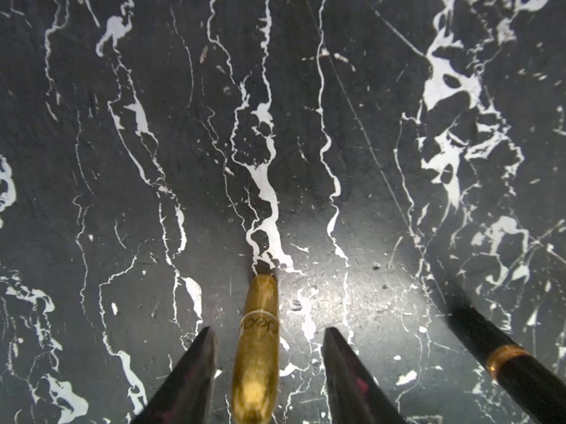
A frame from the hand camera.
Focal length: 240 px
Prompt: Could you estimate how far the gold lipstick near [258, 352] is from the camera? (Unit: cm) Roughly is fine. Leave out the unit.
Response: 9

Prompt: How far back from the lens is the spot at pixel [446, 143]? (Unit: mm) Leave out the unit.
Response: 126

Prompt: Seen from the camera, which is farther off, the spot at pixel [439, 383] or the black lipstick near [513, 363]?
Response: spot at pixel [439, 383]

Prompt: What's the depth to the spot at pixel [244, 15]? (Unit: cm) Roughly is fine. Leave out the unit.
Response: 11

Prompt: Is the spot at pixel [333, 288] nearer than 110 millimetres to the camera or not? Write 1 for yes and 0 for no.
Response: 0

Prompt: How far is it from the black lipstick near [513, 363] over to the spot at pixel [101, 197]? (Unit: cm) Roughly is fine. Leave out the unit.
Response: 23

